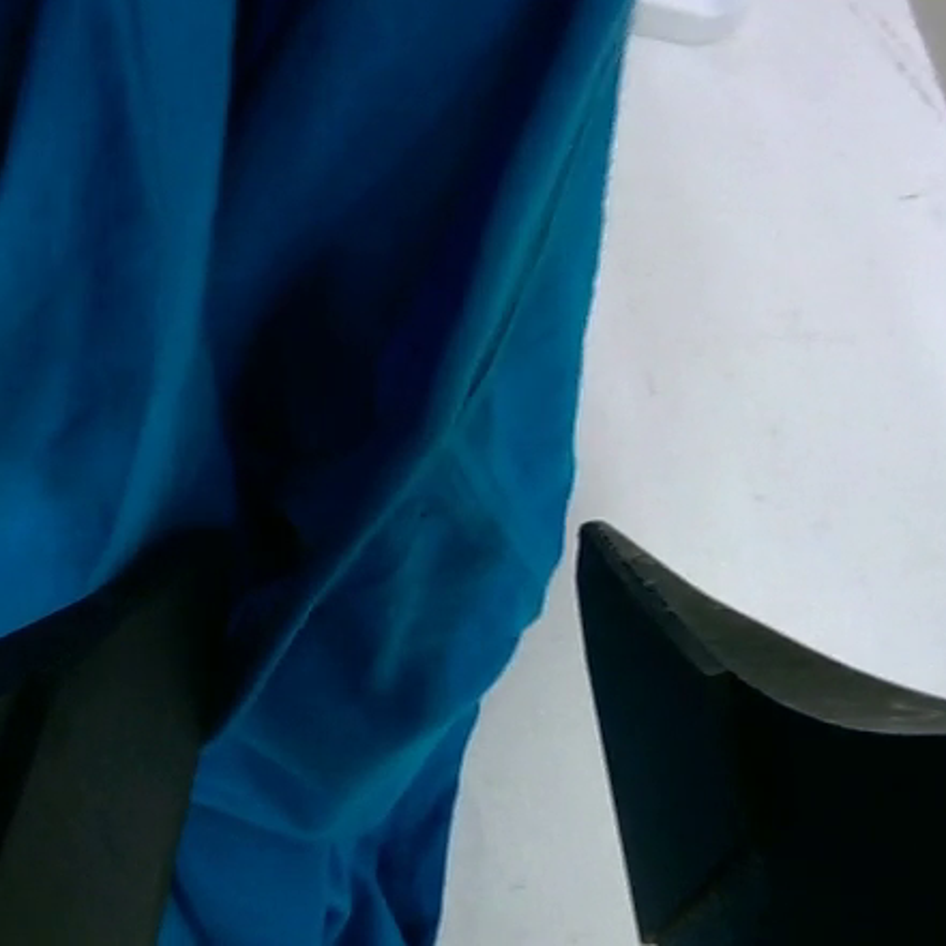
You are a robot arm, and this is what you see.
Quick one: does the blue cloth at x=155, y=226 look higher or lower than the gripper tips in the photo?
Higher.
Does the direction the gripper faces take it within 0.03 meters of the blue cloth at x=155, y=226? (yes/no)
No.
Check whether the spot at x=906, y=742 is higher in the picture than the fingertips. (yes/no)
No.
